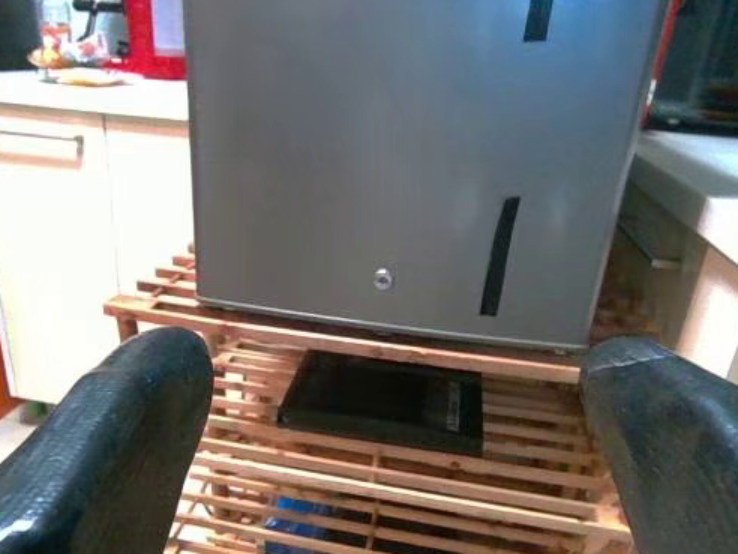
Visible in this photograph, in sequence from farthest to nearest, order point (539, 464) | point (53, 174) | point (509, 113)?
1. point (53, 174)
2. point (539, 464)
3. point (509, 113)

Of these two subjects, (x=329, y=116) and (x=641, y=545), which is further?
(x=329, y=116)

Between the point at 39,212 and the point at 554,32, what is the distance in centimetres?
96.9

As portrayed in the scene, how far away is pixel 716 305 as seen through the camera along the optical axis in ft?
1.735

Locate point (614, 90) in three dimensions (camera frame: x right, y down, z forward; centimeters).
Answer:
(19.1, -14.5, 48.5)

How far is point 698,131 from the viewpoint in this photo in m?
1.011

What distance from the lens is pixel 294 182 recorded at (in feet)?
1.848

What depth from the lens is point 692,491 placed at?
0.073 m

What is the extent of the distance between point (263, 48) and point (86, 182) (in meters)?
0.672

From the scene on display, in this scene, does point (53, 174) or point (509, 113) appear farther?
point (53, 174)

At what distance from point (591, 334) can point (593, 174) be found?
0.169m

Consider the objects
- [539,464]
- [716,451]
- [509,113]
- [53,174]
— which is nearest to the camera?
[716,451]

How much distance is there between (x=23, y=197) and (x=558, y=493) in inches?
39.68

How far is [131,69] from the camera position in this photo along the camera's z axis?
4.193ft

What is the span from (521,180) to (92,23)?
1.078m

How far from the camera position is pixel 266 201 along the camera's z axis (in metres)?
0.576

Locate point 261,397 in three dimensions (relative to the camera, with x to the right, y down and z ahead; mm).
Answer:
(-144, 162, 817)

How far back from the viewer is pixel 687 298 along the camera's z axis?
1.907 feet

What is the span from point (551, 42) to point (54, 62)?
0.932m

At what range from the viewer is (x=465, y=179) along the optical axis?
0.529 m

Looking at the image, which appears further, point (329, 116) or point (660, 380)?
point (329, 116)

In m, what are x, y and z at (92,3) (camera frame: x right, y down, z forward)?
(-0.576, -0.568, 1.272)

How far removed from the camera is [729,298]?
0.509m
